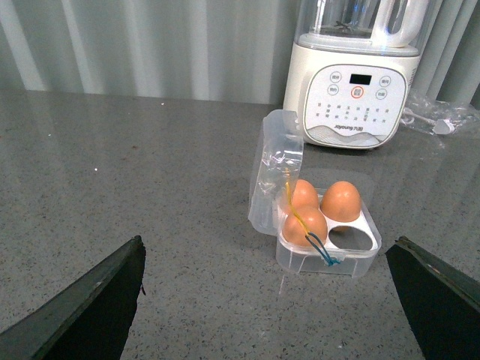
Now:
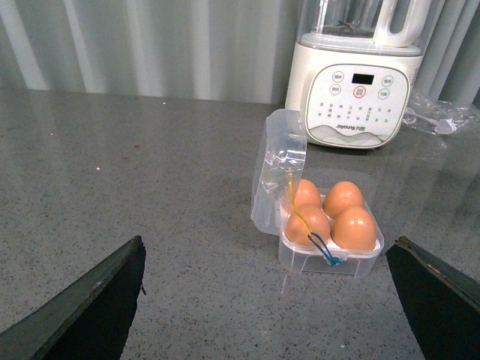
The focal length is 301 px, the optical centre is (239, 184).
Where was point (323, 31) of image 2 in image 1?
[321, 32]
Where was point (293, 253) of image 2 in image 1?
[291, 253]
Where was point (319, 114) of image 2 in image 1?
[317, 114]
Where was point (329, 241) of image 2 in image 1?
[327, 242]
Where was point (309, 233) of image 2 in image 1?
[306, 233]
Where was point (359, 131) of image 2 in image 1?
[357, 131]
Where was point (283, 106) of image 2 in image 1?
[281, 107]
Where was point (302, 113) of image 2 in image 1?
[300, 114]
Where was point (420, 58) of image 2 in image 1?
[417, 58]
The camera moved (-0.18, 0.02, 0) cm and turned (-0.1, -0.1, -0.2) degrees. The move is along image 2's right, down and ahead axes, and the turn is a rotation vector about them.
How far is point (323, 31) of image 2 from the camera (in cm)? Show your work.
Match in image 1: (321, 32)
Lens distortion: small
Corrected for the turn = (321, 32) rotated by (0.1, 0.1, 0.2) degrees = (322, 32)
Shift in x = 322 - 323 = -1 px, too small to triangulate
Depth ~ 52.2 cm
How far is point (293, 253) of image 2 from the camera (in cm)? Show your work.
Match in image 1: (291, 253)
Lens distortion: small
Corrected for the turn = (291, 253) rotated by (0.1, 0.1, 0.2) degrees = (291, 253)
Shift in x = 291 - 293 = -2 px, too small to triangulate
Depth ~ 28.0 cm
